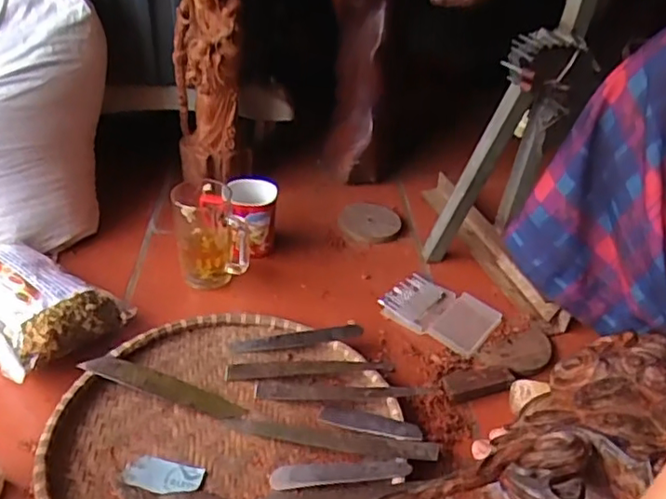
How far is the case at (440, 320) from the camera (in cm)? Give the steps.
Edge pixels: (391, 288), (488, 337)
Real size ≈ 14.1 cm
Size in pixels = √((488 - 391)² + (337 - 288)²) = 109 px
Focal length ≈ 600 px
Distance = focal length · real size / size in pixels = 600 · 14.1 / 109 = 77.6 cm
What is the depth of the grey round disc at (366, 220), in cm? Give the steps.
Edge pixels: (338, 223), (402, 223)
Real size ≈ 10.2 cm
Size in pixels = 402 - 338 = 64 px
Distance = focal length · real size / size in pixels = 600 · 10.2 / 64 = 95.6 cm
